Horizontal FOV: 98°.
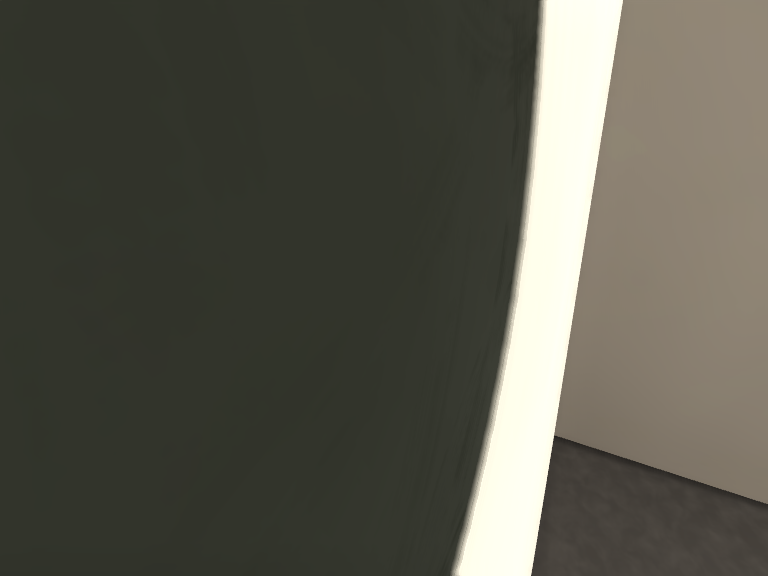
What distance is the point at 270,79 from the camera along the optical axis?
18.5cm

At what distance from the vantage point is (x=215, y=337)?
0.178 metres

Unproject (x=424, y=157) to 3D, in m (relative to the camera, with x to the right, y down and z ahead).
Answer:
(0.044, -0.141, 0.361)

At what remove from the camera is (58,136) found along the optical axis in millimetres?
116

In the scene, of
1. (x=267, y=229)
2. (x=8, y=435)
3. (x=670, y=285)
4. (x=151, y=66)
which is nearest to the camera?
(x=8, y=435)

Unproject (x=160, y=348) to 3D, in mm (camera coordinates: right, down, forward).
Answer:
(-104, 28, 155)

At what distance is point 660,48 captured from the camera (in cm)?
52.3

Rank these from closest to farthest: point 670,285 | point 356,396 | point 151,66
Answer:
point 151,66, point 356,396, point 670,285

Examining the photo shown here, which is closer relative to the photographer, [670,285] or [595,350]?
[670,285]

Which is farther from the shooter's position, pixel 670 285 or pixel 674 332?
pixel 674 332

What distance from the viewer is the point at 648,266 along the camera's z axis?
0.721 meters

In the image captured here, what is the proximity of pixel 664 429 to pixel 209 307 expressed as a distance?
4.137 feet

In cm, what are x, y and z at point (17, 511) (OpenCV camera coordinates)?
(-13.3, 8.1, 12.1)

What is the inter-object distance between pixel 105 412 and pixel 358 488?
0.867 ft

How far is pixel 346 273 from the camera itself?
27.0 centimetres

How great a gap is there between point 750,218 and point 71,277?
0.908 meters

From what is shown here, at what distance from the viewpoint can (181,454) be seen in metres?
0.171

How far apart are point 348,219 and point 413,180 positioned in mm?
118

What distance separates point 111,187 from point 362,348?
0.218 m

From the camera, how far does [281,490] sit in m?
0.239

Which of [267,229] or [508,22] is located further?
[508,22]

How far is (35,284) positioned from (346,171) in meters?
0.186

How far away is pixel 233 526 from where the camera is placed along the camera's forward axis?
20.6 cm
